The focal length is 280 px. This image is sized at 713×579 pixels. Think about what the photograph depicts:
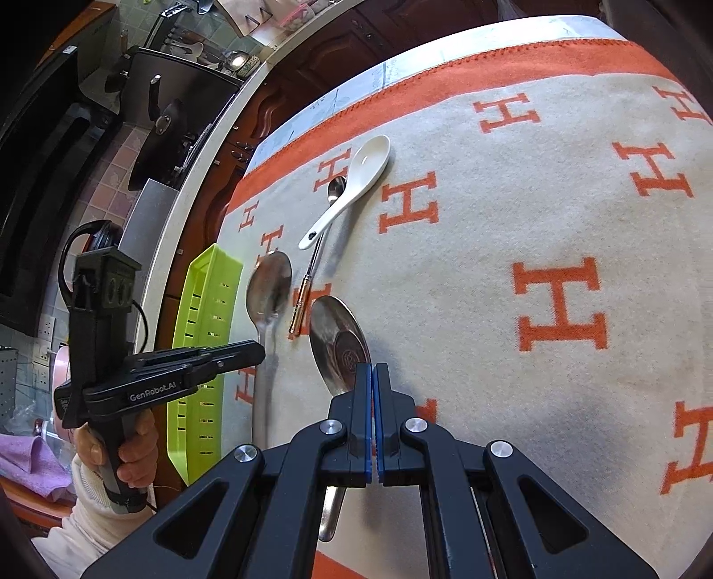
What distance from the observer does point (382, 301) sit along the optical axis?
173 mm

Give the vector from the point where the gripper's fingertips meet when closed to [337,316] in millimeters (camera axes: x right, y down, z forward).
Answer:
(-17, -32, 5)

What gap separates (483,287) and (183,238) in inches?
22.31

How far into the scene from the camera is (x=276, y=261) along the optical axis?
0.697 ft

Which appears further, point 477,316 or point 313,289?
point 313,289

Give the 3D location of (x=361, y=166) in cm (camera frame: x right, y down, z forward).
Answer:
(-0.7, -11.9, 21.1)

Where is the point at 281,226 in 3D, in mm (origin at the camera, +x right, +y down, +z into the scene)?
(-96, -89, 283)

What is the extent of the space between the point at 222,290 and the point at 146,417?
7.16 inches

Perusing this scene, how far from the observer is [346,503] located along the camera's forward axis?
14.7 centimetres

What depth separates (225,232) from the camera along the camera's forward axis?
41.1 centimetres

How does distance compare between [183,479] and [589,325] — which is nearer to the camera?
[589,325]

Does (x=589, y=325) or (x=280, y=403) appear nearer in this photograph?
(x=589, y=325)

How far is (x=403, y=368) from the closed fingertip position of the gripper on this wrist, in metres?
0.029

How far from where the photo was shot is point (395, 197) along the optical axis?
0.620ft

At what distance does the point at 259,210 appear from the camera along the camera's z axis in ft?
1.110

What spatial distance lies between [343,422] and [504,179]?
0.156 meters

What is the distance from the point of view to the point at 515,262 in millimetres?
126

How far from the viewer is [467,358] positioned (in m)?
0.131

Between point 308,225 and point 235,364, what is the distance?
14.3cm

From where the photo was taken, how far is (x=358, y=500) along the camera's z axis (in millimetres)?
143

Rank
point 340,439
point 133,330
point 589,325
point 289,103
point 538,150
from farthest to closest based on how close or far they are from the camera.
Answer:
point 289,103 > point 133,330 > point 538,150 > point 589,325 > point 340,439

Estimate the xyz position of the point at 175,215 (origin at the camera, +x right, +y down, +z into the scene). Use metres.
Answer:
(-0.392, -0.184, 0.429)

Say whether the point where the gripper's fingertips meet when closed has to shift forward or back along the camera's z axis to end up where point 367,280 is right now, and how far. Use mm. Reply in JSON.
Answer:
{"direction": "forward", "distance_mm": 56}

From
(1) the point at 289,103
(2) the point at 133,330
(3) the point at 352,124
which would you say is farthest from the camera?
(1) the point at 289,103

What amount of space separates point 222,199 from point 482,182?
0.595 m

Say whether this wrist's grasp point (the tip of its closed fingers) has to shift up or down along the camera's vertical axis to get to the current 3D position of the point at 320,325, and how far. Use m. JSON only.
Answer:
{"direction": "up", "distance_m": 0.027}

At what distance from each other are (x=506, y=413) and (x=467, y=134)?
7.27 inches
